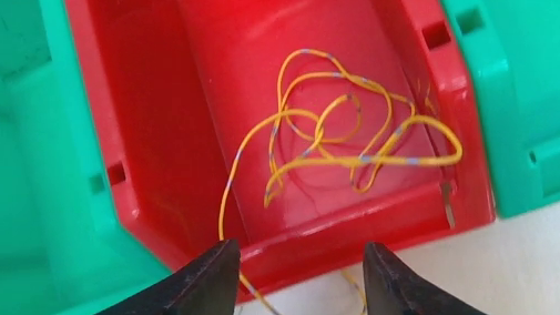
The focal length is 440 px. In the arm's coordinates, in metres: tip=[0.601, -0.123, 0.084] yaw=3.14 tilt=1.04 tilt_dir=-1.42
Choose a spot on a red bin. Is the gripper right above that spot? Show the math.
Red bin: at (186, 17)
Going straight down, the gripper lands at: (314, 249)
Error right in the picture ~ -0.078 m
Error up in the picture ~ 0.125 m
Picture right, in the arm's axes = (cos(yaw), sin(yaw)) = (cos(3.14), sin(3.14)) = (-1.000, 0.002)
Picture up, in the arm's axes = (-sin(yaw), cos(yaw)) = (-0.002, -1.000)
Move = error right * picture right + error up * picture up = -0.078 * (-1.000, 0.002) + 0.125 * (-0.002, -1.000) = (0.078, -0.125) m
Target = tip + move = (0.601, -0.123) + (0.078, -0.125) = (0.679, -0.248) m
Length of the move = sqrt(0.078**2 + (-0.125)**2) = 0.147 m
Lined up (within 0.02 m)? 0.147 >= 0.02, so no
